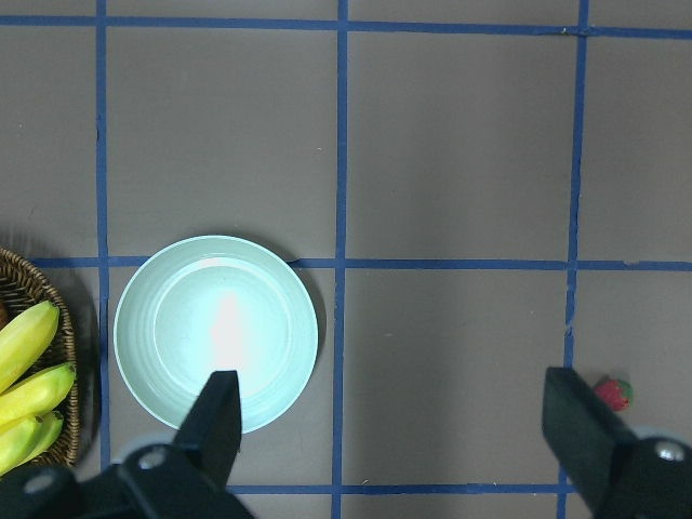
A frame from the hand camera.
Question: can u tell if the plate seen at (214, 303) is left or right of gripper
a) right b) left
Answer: b

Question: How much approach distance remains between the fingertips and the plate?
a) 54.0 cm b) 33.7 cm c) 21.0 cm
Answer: b

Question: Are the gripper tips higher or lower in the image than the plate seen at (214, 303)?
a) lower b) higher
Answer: a

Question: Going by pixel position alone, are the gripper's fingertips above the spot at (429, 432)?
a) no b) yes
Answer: b

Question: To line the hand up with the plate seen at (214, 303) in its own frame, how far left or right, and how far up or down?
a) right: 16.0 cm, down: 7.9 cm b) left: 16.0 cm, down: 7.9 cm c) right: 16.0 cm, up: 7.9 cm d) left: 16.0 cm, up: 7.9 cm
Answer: b

